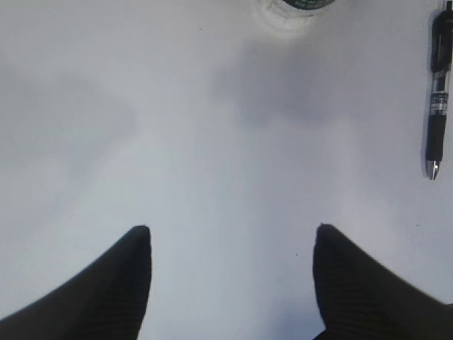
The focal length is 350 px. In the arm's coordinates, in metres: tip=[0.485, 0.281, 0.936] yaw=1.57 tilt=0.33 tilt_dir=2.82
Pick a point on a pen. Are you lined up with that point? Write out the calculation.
Pen: pixel (439, 93)
Where the gripper would land: (209, 186)
Gap right in the picture: about 0.190 m
Gap up in the picture: about 0.078 m
Picture right, in the arm's axes = (cos(yaw), sin(yaw)) = (cos(1.57), sin(1.57)) = (0.001, 1.000)
Picture up, in the arm's axes = (-sin(yaw), cos(yaw)) = (-1.000, 0.001)
Move = gap right * picture right + gap up * picture up = 0.190 * (0.001, 1.000) + 0.078 * (-1.000, 0.001) = (-0.078, 0.190) m
Target = tip + move = (0.485, 0.281) + (-0.078, 0.190) = (0.407, 0.471) m
Distance to move = sqrt((-0.078)^2 + 0.190^2) = 0.205 m
Lined up (within 0.02 m)? 0.205 >= 0.02, so no
